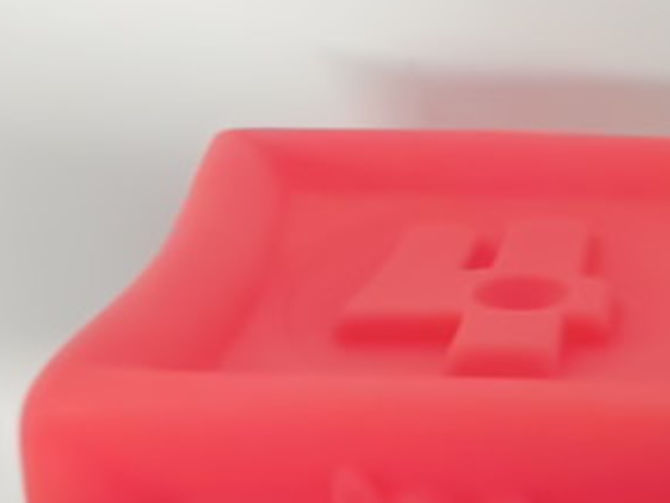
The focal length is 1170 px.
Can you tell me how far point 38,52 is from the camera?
5.78 inches

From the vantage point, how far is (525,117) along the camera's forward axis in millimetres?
140

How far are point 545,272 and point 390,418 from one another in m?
0.022

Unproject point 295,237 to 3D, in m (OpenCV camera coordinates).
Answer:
(-0.003, -0.001, 0.098)

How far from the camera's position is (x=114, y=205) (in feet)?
0.501

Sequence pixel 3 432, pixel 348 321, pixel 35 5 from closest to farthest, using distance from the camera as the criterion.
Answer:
pixel 348 321, pixel 35 5, pixel 3 432

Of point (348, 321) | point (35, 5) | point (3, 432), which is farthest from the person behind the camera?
point (3, 432)

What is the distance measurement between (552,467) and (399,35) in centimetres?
7.9

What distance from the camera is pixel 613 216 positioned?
0.101 meters

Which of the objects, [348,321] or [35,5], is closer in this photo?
[348,321]

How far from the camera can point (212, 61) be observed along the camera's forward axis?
14.4 centimetres

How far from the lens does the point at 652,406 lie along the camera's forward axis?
69mm

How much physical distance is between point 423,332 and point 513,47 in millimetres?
64

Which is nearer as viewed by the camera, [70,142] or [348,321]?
[348,321]

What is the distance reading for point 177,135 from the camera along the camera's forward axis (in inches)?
5.83

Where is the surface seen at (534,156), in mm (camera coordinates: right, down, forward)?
(18, -8, 104)

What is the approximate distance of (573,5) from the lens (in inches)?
5.30

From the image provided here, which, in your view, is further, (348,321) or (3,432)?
(3,432)

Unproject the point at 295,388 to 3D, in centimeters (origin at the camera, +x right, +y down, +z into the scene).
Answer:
(-0.2, 0.8, 7.3)

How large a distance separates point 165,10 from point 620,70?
0.055 m

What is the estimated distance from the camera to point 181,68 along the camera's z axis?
145 mm

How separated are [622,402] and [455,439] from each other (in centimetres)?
1.0
